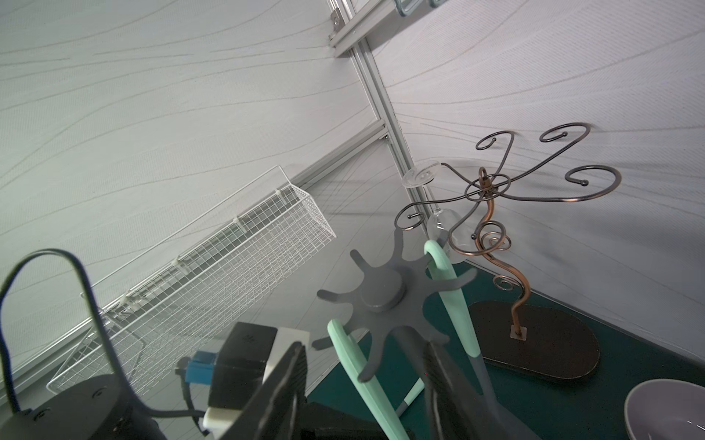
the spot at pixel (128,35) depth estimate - 36.3 cm.
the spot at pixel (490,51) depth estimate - 34.2 cm.
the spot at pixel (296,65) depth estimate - 48.2 cm.
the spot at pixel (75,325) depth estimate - 39.4 cm.
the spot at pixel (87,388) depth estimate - 15.8 cm.
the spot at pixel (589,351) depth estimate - 40.0 cm.
